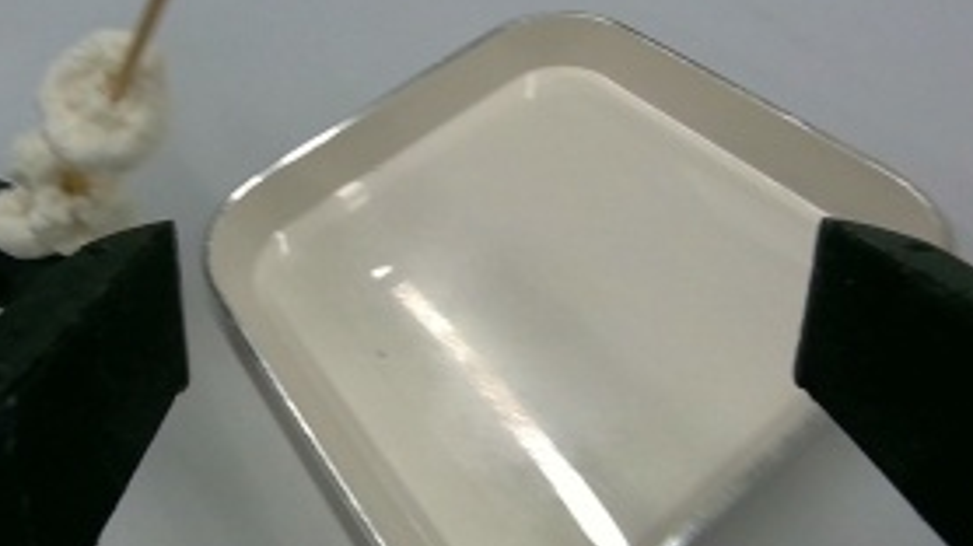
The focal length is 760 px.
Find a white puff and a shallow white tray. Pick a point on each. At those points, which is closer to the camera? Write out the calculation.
White puff: at (99, 127), depth ≈ 14.0 cm
Shallow white tray: at (509, 267), depth ≈ 20.9 cm
Comparison: 14.0 < 20.9
Closer to the camera: white puff
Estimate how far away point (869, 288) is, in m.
0.09
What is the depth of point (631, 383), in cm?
18.0
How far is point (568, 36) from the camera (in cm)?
25.3
